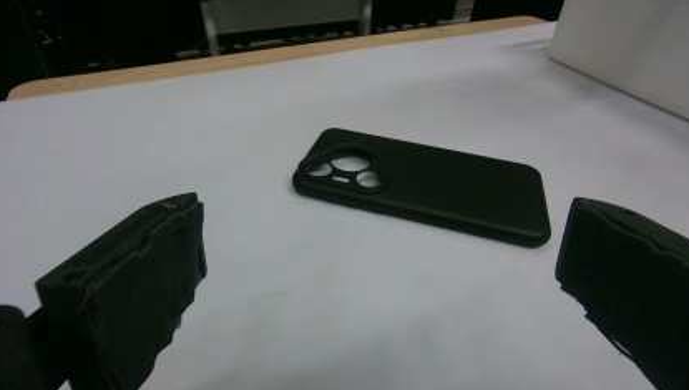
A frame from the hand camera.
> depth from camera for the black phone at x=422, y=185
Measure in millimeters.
About 237 mm
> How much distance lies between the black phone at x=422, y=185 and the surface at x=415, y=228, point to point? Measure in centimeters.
About 3.2 cm
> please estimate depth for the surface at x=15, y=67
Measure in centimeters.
About 106.7 cm
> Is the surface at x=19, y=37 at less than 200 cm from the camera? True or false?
True
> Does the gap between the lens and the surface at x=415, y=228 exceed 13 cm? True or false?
True
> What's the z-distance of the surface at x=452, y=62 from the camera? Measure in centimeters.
About 43.1 cm
